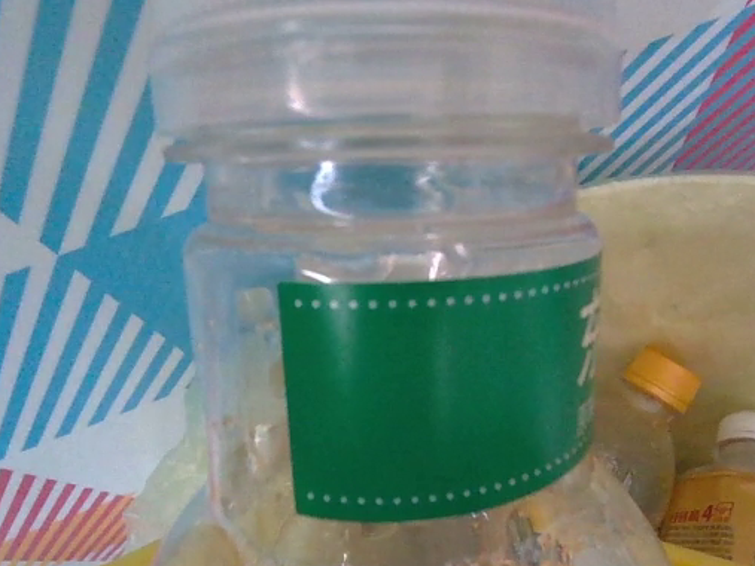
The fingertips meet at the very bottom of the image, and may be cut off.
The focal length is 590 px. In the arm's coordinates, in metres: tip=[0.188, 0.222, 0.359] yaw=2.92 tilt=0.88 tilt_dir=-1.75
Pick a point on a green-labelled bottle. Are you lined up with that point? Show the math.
Green-labelled bottle: pixel (434, 386)
Going straight down, the gripper lands at: (429, 564)
Error right in the picture ≈ 0.003 m
Error up in the picture ≈ 0.017 m
Picture right, in the arm's axes = (cos(yaw), sin(yaw)) = (cos(2.92), sin(2.92)) = (-0.976, 0.220)
Picture up, in the arm's axes = (-sin(yaw), cos(yaw)) = (-0.220, -0.976)
Move = error right × picture right + error up × picture up = 0.003 × (-0.976, 0.220) + 0.017 × (-0.220, -0.976) = (-0.007, -0.016) m
Goal = tip + move = (0.188, 0.222) + (-0.007, -0.016) = (0.181, 0.206) m
Distance to move = √((-0.007)² + (-0.016)²) = 0.017 m
Lined up (within 0.02 m)? 0.017 < 0.02, so yes
